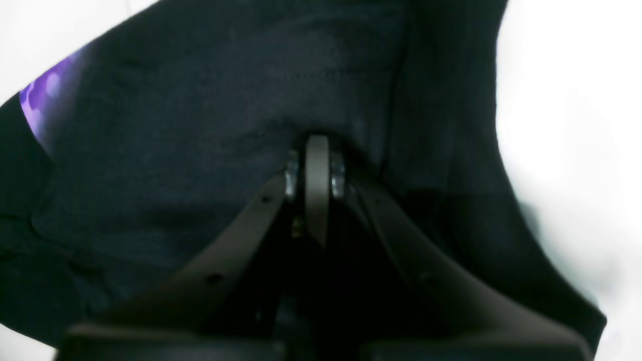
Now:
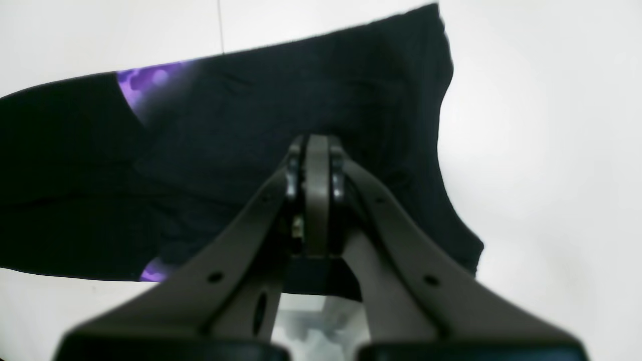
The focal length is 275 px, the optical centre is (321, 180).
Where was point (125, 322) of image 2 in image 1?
on the gripper
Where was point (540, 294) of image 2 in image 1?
out of view
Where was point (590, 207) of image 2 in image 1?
out of view
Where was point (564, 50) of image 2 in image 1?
out of view
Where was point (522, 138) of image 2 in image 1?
out of view
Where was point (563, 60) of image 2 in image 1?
out of view
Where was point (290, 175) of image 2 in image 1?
on the gripper
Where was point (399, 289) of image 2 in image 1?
on the gripper
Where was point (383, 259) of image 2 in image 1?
on the gripper
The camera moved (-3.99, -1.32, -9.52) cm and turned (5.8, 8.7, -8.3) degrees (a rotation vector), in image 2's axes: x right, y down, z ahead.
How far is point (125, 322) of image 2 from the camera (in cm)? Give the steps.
Same point in image 1: it moves with the camera, so can't triangulate
Estimated depth ≈ 4.5 cm
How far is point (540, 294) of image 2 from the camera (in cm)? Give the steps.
Same point in image 1: out of view, so can't triangulate
Estimated depth ≈ 19.2 cm
